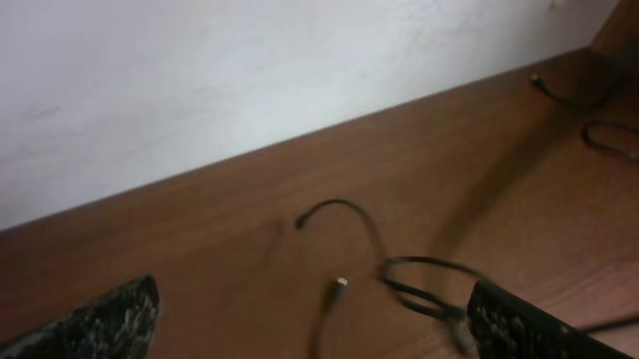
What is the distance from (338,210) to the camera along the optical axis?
508 mm

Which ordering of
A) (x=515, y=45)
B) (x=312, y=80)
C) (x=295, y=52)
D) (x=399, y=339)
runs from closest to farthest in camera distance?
(x=399, y=339) → (x=295, y=52) → (x=312, y=80) → (x=515, y=45)

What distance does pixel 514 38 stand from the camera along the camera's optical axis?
66.3 centimetres

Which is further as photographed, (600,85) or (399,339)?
(600,85)

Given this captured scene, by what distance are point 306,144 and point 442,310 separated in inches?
13.75

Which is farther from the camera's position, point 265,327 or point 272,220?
point 272,220

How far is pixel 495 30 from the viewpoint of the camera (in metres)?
0.62

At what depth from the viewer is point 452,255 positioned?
0.46m

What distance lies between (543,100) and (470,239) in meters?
0.41

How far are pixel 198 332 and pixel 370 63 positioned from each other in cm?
48.1

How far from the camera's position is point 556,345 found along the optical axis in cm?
6.4

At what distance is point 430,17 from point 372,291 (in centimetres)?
44.6

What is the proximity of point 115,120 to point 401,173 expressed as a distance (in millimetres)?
439

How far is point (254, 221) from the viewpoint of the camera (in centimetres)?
49.5

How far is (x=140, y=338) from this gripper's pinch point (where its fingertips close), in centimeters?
4.8

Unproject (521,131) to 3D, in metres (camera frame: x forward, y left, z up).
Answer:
(0.617, -0.386, 0.094)

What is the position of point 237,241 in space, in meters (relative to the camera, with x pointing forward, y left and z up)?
(0.475, 0.122, -0.090)

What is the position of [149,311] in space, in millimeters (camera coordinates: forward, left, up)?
(90, 48, -37)

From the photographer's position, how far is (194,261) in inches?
17.99

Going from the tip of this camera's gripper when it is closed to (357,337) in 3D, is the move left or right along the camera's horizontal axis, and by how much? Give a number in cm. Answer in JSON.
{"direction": "right", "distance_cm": 4.7}

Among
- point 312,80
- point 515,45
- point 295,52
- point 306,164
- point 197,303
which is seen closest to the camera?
point 197,303

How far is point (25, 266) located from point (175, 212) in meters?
0.21

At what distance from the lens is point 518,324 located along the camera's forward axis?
0.07 m

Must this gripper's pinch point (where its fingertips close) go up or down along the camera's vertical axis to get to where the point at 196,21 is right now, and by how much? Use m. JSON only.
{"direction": "up", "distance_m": 0.226}

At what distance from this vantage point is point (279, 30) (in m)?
0.44

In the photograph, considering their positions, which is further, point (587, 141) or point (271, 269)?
point (587, 141)

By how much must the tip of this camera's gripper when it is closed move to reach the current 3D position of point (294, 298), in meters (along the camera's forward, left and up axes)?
(0.329, 0.033, -0.122)
